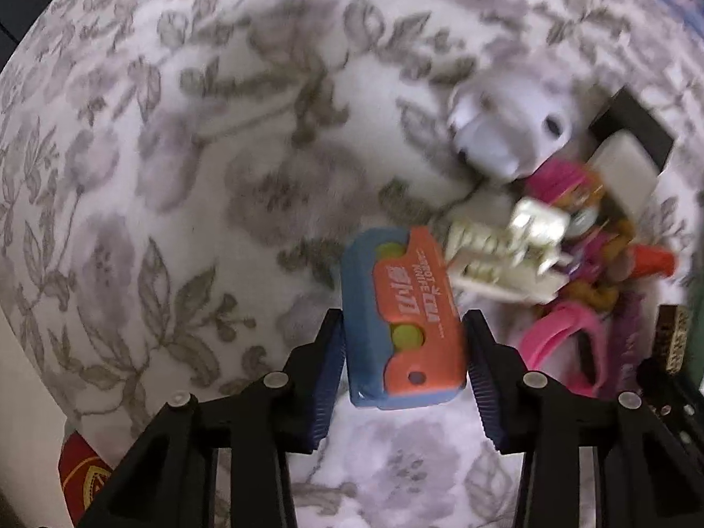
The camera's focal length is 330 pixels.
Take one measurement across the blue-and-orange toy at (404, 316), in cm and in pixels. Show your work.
Actual size ≈ 3.8 cm
Endpoints: (344, 322), (456, 312)
Size in pixels = √((456 − 344)² + (322 − 312)²) = 112 px
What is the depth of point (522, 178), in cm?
14.7
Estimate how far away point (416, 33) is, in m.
0.18
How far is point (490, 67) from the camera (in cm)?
17.7
